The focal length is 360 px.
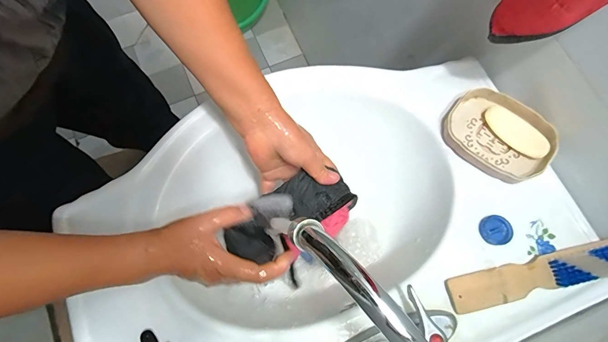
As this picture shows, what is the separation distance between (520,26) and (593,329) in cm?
34.7

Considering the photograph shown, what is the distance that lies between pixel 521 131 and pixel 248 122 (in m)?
0.359

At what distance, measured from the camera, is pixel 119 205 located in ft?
1.475

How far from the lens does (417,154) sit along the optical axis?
534 mm

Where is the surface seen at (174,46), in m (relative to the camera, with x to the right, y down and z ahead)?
(-0.130, -0.124, 0.358)

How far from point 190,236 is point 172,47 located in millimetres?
190

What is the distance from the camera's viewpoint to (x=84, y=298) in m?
0.398

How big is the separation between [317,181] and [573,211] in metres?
0.327

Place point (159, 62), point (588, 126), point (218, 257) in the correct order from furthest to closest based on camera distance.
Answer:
1. point (159, 62)
2. point (588, 126)
3. point (218, 257)

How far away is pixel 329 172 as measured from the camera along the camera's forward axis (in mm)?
442

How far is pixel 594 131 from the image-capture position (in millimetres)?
417

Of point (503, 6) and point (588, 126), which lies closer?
point (503, 6)

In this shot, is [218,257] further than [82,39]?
No

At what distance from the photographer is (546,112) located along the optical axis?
0.461 metres

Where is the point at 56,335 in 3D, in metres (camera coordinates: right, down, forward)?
(-0.745, 0.494, 1.064)

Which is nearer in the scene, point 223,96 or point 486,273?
point 223,96

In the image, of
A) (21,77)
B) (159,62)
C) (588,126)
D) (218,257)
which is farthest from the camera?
(159,62)

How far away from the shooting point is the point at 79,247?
32.1 centimetres

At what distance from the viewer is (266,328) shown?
1.368ft

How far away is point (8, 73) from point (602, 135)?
568 millimetres

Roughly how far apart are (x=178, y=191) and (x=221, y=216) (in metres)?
0.138

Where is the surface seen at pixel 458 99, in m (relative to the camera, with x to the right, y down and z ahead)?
(0.209, -0.097, 0.497)

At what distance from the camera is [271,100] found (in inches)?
15.60
